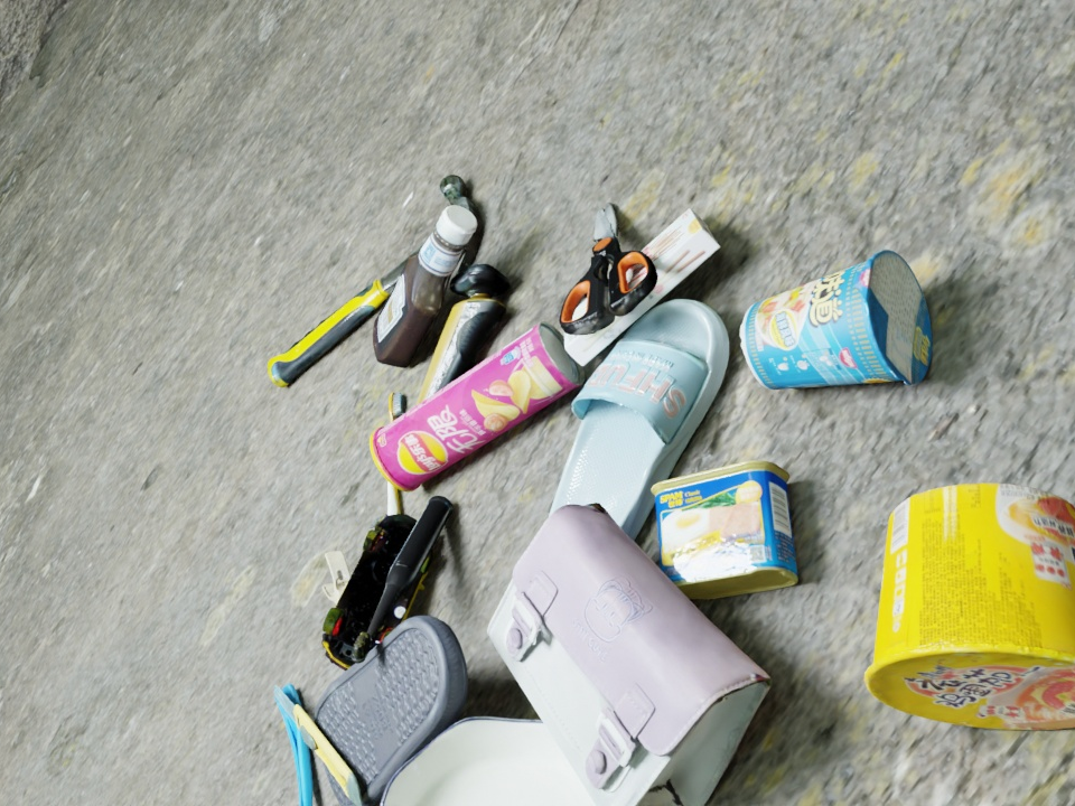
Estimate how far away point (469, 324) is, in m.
1.013
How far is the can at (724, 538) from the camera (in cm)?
77.0
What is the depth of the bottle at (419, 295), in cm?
105.3
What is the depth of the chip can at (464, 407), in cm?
97.5
